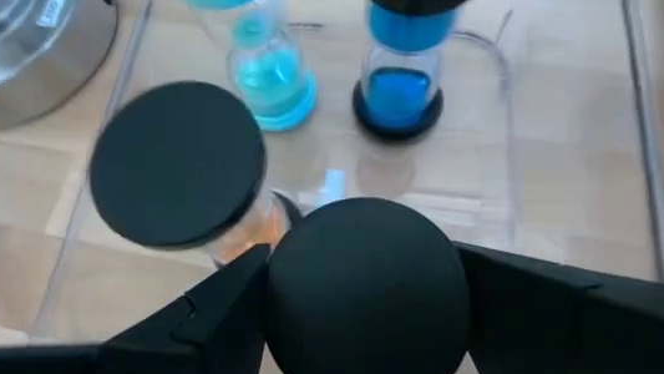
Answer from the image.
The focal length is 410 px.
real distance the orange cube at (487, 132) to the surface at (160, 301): Can't see any orange cube
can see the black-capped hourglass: YES
